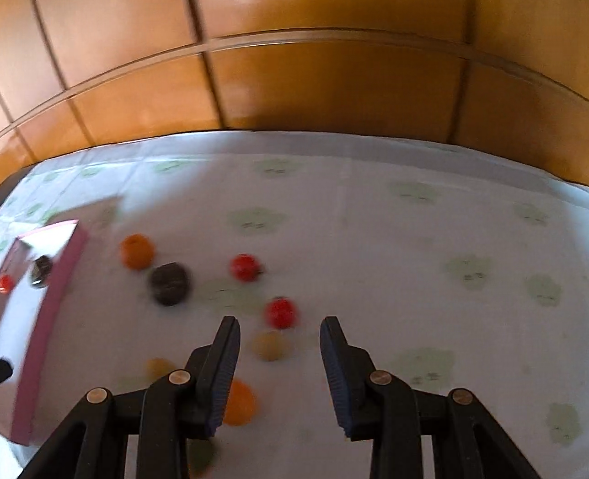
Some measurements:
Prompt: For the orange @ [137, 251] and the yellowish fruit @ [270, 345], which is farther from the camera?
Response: It's the orange.

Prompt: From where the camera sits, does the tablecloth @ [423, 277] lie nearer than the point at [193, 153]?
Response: yes

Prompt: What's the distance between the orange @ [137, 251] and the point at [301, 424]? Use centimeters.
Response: Looks like 22 centimeters.

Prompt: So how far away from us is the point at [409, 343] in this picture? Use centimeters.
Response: I'd say 21 centimeters.

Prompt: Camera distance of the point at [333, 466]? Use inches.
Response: The depth is 6 inches.

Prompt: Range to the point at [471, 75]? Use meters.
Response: The depth is 0.29 meters.

